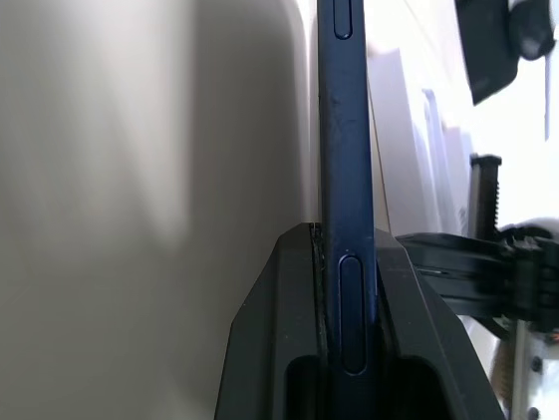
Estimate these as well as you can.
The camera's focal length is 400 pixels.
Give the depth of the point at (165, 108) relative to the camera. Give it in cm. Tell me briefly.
From the lens, the point at (165, 108) is about 10.0 centimeters away.
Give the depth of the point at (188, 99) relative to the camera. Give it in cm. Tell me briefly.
From the lens, the point at (188, 99) is about 10.7 centimeters away.
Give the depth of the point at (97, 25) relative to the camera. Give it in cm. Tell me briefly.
From the lens, the point at (97, 25) is about 8.8 centimeters away.
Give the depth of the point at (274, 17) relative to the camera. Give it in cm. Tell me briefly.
From the lens, the point at (274, 17) is about 15.1 centimeters away.
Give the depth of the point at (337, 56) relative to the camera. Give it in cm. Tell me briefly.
From the lens, the point at (337, 56) is about 7.3 centimeters away.
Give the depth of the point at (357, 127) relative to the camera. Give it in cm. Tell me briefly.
From the lens, the point at (357, 127) is about 6.9 centimeters away.
